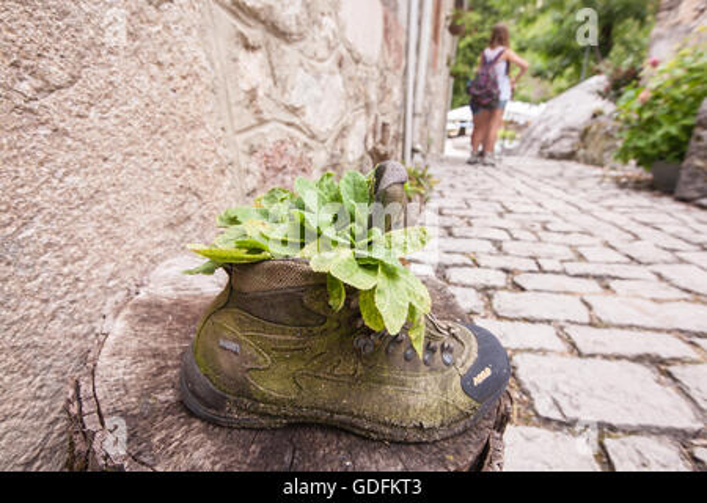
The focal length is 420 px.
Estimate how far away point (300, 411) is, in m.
0.383
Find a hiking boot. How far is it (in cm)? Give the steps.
Location: (332, 363)
Edge pixels: (194, 341), (501, 389)
Apparent size = sqrt((501 - 194)**2 + (389 - 341)**2) = 311 px
Real size ~ 28.7 cm
Distance from the camera = focal length * real size / apparent size = 420 * 28.7 / 311 = 38.8 cm
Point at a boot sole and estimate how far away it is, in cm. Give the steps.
Location: (286, 415)
Edge pixels: (183, 396), (484, 415)
Apparent size = sqrt((484 - 183)**2 + (415 - 396)**2) = 302 px
Real size ~ 27.6 cm
Distance from the camera = focal length * real size / apparent size = 420 * 27.6 / 302 = 38.4 cm
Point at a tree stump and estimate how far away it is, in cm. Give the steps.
Location: (179, 440)
Edge pixels: (76, 378), (500, 450)
Apparent size = sqrt((500 - 76)**2 + (450 - 378)**2) = 430 px
Real size ~ 38.7 cm
Distance from the camera = focal length * real size / apparent size = 420 * 38.7 / 430 = 37.8 cm
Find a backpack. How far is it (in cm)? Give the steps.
Location: (486, 82)
Edge pixels: (479, 104), (503, 49)
Apparent size = sqrt((503 - 479)**2 + (104 - 49)**2) = 60 px
Real size ~ 39.8 cm
Distance from the camera = focal length * real size / apparent size = 420 * 39.8 / 60 = 278.6 cm
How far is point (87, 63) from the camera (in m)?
0.447
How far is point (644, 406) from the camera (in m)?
0.615
